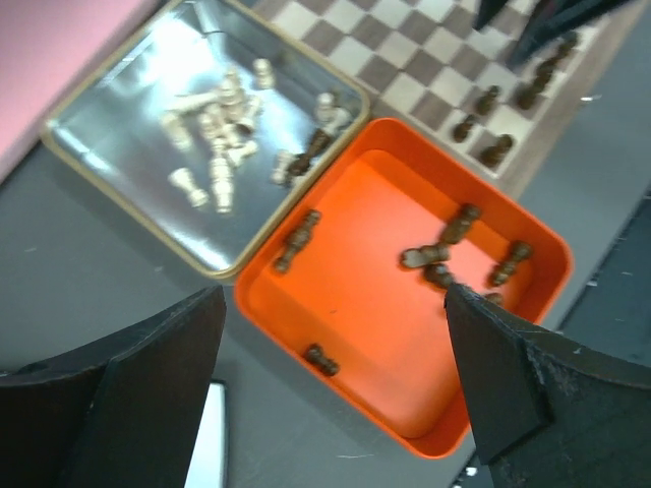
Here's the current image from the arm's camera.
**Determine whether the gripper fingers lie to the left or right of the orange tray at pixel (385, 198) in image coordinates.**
left

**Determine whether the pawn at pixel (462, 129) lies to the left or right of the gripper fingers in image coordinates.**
right

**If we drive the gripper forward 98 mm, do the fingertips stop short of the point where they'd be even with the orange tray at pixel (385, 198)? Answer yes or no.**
yes

